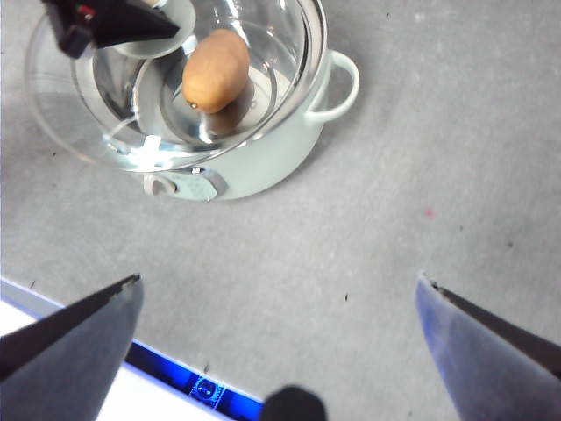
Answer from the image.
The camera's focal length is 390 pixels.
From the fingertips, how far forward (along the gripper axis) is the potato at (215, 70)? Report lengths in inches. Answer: 12 in.
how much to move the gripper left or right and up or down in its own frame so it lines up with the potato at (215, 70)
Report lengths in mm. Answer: It's 70 mm to the left and 59 mm up.
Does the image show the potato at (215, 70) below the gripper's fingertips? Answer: No.
